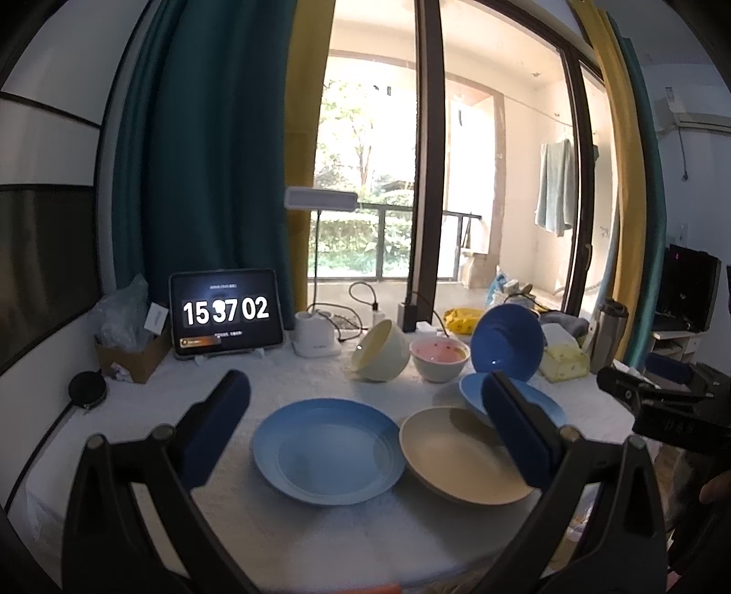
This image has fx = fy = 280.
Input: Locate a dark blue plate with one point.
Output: [507, 343]
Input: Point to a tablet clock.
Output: [226, 313]
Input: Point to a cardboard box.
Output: [130, 352]
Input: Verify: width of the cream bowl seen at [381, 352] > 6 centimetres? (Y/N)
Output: Y
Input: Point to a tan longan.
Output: No tan longan in this image
